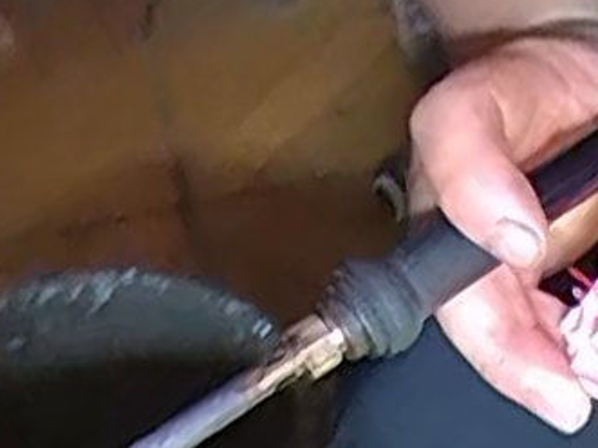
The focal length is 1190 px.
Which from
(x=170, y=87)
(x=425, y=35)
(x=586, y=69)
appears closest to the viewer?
(x=586, y=69)

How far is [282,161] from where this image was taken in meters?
1.251

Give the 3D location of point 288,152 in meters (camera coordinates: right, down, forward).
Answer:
(-0.012, -0.075, 1.257)

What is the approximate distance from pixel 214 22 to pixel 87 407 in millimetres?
811

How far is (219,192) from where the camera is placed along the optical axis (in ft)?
3.985

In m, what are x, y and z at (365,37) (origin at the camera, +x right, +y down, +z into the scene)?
(0.079, -0.221, 1.414)

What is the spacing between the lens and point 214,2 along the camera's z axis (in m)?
1.462

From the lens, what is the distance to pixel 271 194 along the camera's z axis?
4.019ft

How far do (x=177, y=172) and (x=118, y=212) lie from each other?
83 mm

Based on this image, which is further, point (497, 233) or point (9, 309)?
point (9, 309)

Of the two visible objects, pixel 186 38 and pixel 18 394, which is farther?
pixel 186 38

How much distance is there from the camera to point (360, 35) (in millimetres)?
1418

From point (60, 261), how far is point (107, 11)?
38.9 cm

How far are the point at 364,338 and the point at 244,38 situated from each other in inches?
47.01

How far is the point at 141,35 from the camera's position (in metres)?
1.427

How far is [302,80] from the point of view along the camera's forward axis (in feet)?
4.432

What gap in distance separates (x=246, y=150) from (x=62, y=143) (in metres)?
0.230

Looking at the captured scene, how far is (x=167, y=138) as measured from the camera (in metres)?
1.266

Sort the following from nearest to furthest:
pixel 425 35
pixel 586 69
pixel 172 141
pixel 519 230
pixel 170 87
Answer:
pixel 519 230 → pixel 586 69 → pixel 425 35 → pixel 172 141 → pixel 170 87

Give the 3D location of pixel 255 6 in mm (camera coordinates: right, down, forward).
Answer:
(-54, -270, 1479)

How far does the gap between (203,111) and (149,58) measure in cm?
17.2

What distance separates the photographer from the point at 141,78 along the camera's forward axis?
142.1 cm

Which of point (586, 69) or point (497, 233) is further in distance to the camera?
point (586, 69)
